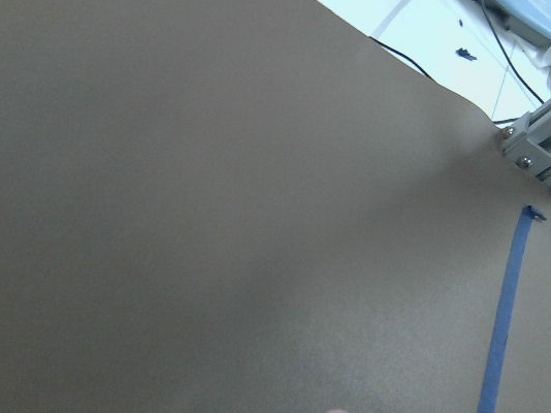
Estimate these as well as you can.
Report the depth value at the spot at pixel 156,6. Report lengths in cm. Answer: 29.9 cm.
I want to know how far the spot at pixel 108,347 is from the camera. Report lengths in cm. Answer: 19.7 cm.
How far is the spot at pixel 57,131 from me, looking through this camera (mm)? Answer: 235 mm.
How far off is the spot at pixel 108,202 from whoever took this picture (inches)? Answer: 8.9 in.
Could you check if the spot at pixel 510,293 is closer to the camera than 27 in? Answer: Yes.
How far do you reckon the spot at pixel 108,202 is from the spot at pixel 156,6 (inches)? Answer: 5.6 in.
